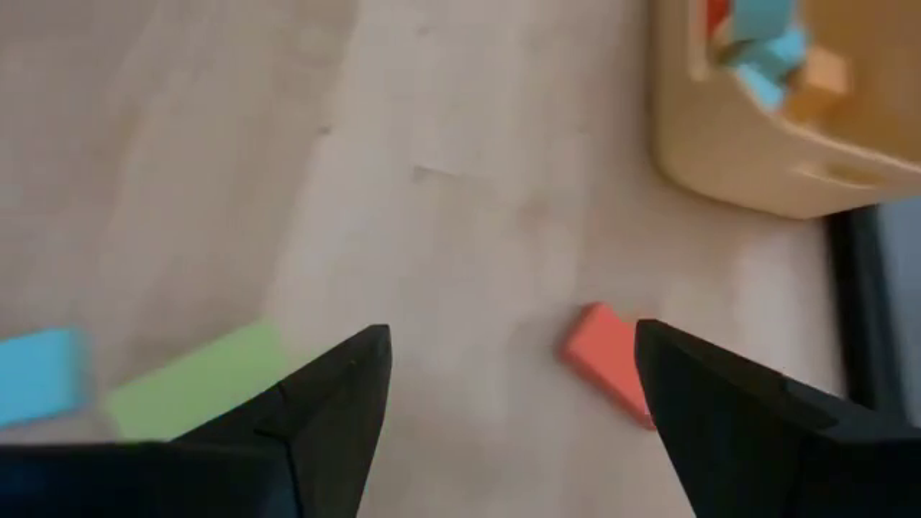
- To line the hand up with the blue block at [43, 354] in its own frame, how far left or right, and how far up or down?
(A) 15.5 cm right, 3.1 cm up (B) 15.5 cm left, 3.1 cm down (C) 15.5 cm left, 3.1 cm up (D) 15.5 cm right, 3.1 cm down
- B
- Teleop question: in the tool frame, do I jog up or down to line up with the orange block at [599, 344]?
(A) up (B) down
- B
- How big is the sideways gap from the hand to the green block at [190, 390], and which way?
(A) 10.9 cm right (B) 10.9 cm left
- B
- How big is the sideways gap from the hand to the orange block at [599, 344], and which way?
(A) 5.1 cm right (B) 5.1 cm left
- A
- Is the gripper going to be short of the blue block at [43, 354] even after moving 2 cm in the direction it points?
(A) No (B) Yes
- B
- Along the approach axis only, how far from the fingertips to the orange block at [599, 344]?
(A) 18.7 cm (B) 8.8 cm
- B
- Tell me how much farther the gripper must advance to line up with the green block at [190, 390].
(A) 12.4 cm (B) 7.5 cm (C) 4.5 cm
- C
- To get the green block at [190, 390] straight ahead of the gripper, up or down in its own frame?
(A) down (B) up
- A
